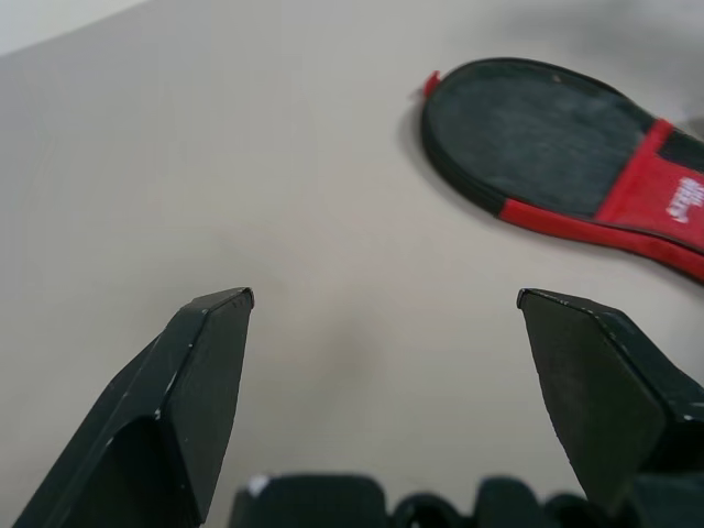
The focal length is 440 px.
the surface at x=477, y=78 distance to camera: 34 centimetres
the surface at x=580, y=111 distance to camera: 32 centimetres
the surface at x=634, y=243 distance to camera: 25 centimetres
